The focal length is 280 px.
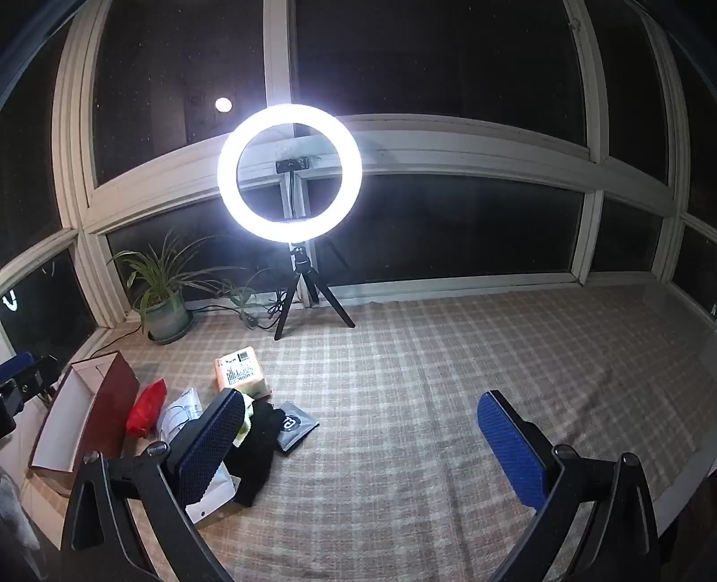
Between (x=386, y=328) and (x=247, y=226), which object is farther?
(x=386, y=328)

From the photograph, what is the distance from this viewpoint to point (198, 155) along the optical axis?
1.576 ft

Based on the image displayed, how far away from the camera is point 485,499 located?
0.893ft

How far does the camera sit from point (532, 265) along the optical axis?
2.446 feet

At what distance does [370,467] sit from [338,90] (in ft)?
2.375

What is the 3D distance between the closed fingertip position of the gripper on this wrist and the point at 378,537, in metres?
0.264

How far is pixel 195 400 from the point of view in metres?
0.406

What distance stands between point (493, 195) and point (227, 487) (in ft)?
2.708

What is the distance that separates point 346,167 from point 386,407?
406mm

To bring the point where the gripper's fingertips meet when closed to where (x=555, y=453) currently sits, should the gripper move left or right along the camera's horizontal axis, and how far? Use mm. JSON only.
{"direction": "right", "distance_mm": 59}

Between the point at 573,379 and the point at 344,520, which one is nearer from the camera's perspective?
the point at 344,520

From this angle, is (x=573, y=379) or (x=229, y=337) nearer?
(x=573, y=379)

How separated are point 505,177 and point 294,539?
0.837m

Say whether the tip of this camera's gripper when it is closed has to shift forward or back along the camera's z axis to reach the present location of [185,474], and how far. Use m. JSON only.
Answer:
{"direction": "back", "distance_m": 0.069}

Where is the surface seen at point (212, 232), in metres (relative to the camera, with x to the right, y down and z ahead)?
(-0.389, -0.208, 0.635)

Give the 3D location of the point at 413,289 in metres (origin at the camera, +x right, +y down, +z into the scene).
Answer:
(0.144, -0.058, 0.736)

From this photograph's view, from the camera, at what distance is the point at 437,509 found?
10.78 inches

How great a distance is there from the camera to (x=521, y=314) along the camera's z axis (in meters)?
0.618

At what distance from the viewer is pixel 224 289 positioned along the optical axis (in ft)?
2.054

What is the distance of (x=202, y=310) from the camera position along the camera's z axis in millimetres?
724

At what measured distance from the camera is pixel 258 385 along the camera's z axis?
0.436 meters

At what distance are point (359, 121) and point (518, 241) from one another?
0.548 meters

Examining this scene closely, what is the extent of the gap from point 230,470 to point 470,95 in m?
0.880

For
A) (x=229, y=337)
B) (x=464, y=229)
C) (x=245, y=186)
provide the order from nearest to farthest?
1. (x=245, y=186)
2. (x=229, y=337)
3. (x=464, y=229)

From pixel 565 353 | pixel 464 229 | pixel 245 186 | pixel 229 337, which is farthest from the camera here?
pixel 464 229

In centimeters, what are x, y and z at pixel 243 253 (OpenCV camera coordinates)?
(-30.9, -15.2, 67.6)

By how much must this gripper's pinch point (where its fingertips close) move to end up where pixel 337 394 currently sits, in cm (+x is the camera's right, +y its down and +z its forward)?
(-4.0, 10.7, 33.0)
